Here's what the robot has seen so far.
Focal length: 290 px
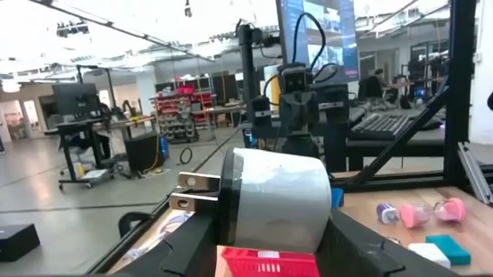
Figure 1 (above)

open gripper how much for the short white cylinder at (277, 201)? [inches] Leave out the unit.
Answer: 1.4
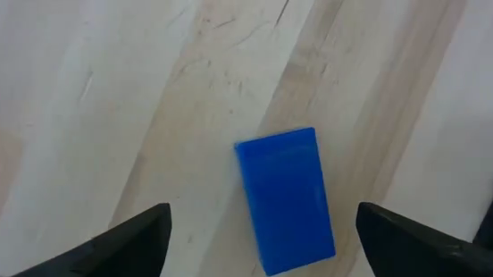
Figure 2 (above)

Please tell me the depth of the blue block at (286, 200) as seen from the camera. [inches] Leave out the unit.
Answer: 5.0
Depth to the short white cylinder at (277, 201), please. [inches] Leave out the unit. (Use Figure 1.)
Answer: 3.5
